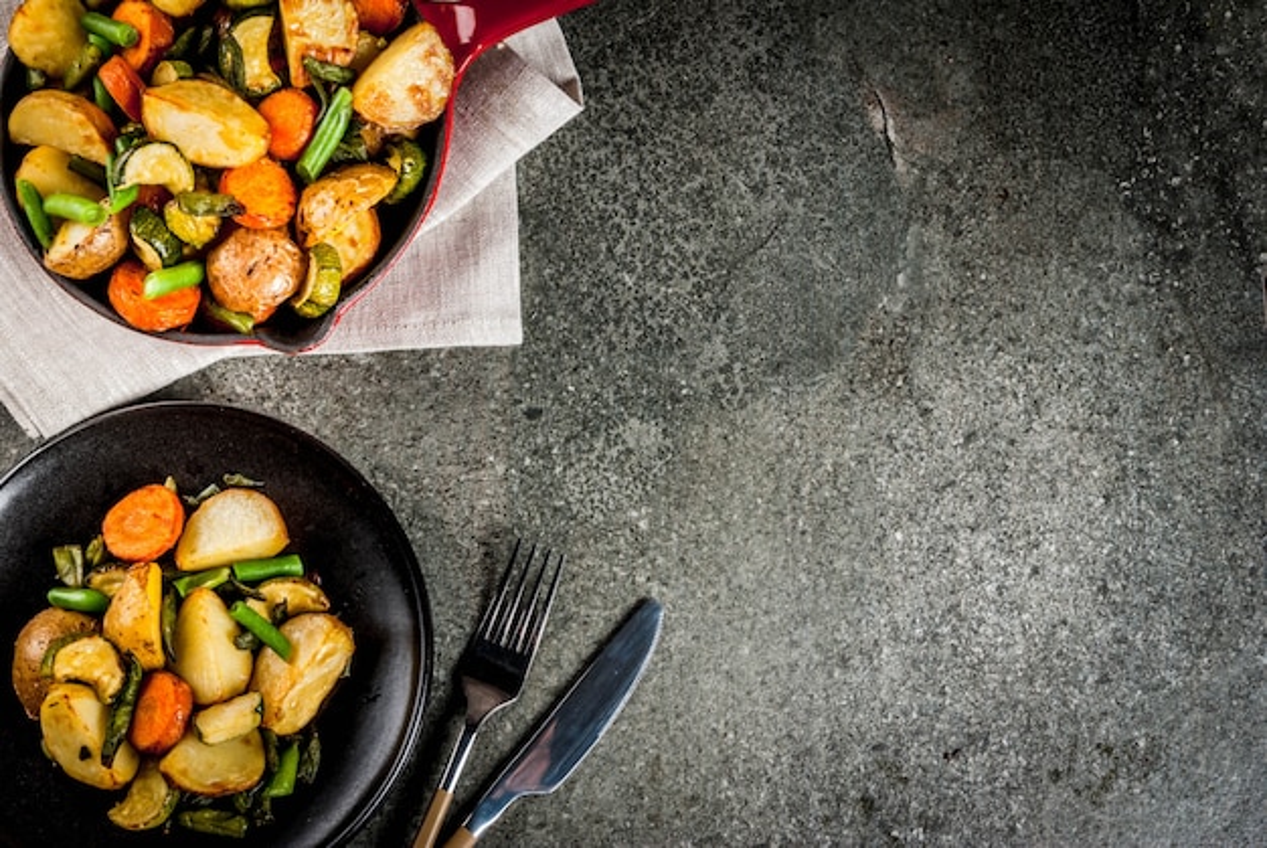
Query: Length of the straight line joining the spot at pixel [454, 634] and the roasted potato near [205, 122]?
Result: roughly 0.347 m
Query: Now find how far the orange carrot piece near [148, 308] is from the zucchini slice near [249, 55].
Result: Just about 0.123 m.
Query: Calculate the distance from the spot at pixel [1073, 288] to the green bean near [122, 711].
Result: I get 0.584 m.
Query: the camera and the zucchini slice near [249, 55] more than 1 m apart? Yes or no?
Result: no
